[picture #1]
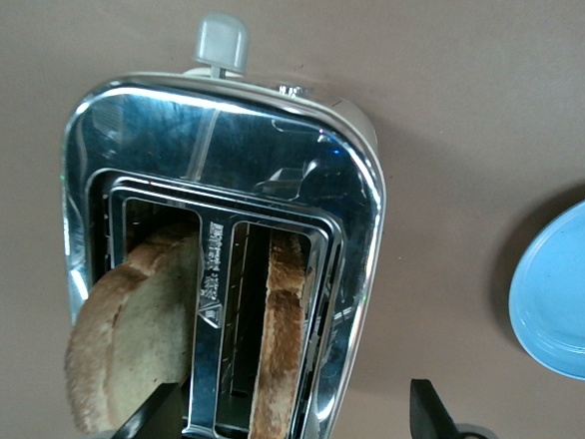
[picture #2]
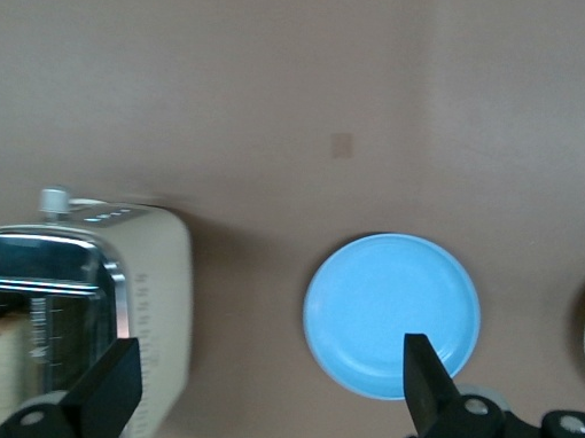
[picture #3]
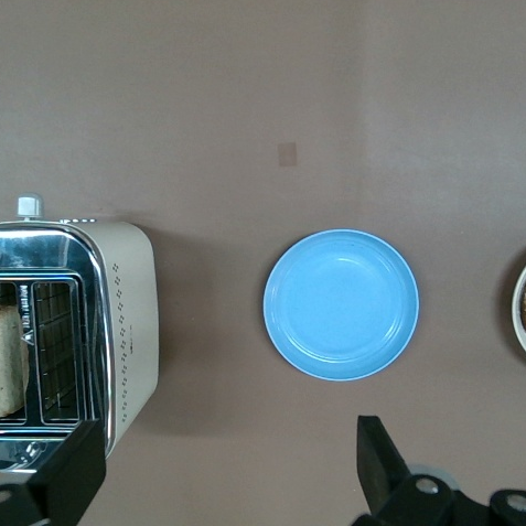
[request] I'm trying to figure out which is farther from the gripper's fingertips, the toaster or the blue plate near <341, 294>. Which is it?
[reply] the blue plate
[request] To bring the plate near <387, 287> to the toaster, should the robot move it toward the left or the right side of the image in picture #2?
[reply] left
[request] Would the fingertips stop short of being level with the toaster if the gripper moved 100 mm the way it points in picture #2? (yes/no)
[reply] yes
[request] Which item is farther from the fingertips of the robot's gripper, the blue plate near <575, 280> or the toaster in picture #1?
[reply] the blue plate
